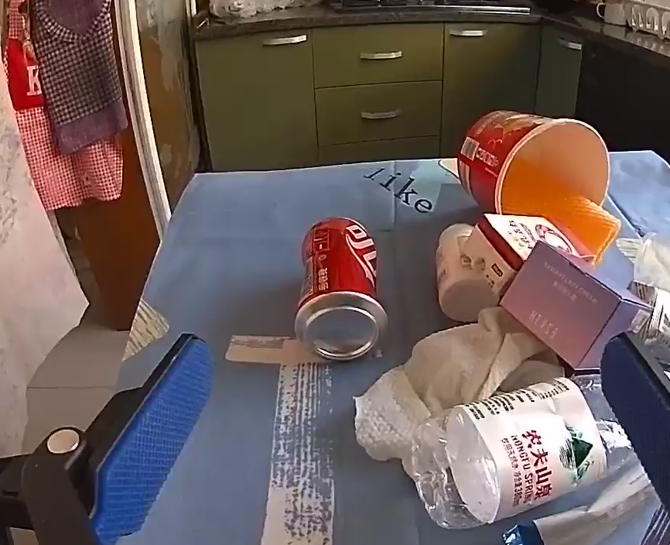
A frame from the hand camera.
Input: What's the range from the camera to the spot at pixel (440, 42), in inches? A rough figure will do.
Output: approximately 59 in
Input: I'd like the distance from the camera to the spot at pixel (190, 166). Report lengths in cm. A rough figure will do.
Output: approximately 146 cm
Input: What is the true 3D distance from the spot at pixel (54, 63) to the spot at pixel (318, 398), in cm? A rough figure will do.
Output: approximately 98 cm
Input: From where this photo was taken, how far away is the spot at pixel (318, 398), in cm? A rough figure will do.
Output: approximately 32 cm
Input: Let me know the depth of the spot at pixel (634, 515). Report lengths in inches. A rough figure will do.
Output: approximately 8 in
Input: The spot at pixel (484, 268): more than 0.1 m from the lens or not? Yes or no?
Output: yes
